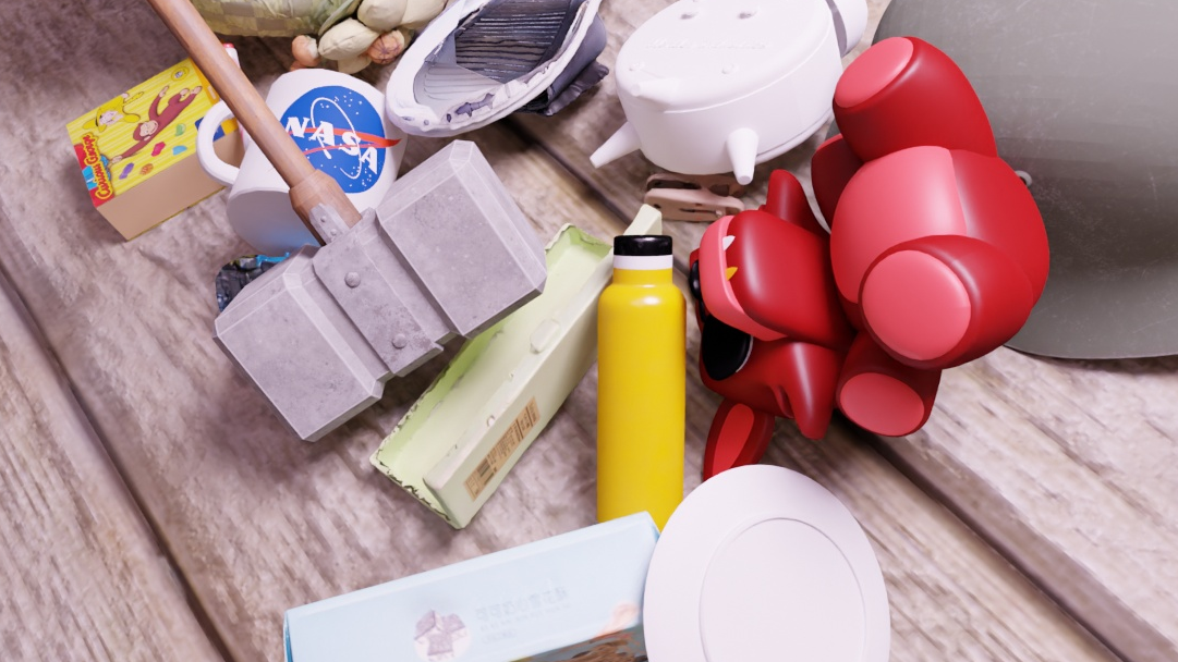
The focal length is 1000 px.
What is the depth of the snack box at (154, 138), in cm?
70.3
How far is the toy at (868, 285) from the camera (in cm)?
47.0
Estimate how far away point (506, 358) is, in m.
0.50
